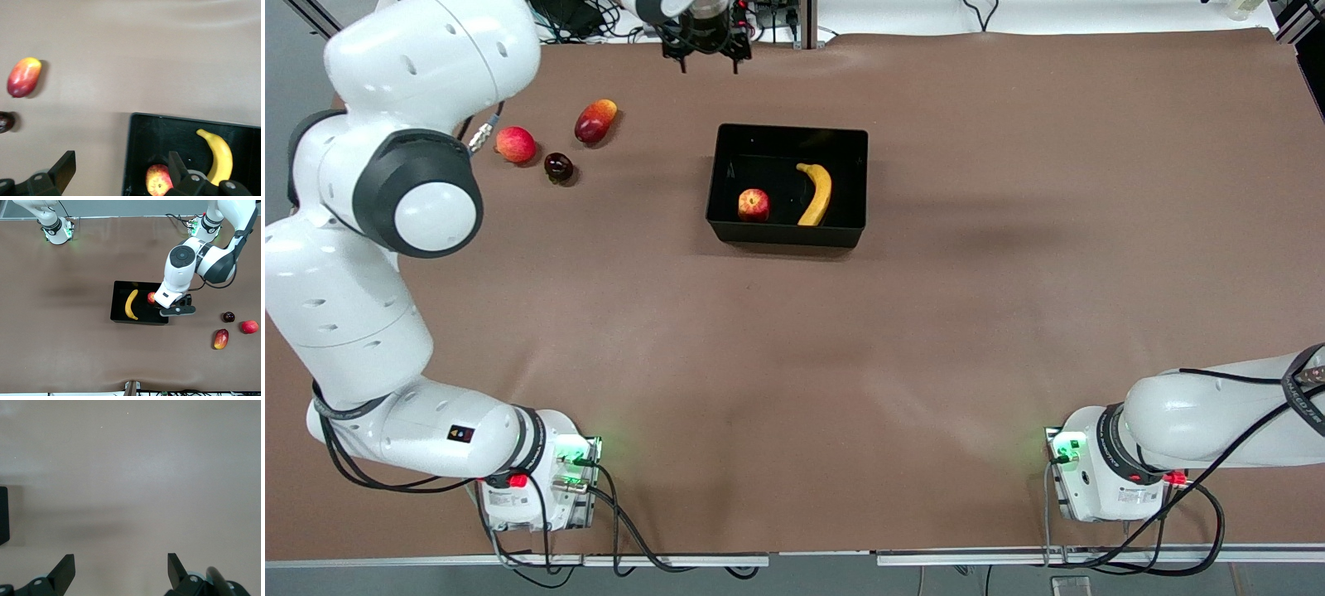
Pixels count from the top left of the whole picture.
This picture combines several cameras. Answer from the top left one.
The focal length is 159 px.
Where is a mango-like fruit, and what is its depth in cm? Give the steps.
Location: (24, 77)
Endpoints: (14, 97), (34, 57)
Size in pixels = sqrt((34 - 14)**2 + (97 - 57)**2) = 45 px
True size ~ 12.0 cm
Distance from the camera = focal length * true size / size in pixels = 159 * 12.0 / 45 = 42.4 cm
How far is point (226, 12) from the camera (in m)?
0.403
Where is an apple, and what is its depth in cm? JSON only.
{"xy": [158, 179], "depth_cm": 35.6}
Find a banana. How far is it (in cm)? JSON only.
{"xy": [218, 156], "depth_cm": 37.2}
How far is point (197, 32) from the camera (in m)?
0.411
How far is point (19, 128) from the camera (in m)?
0.466
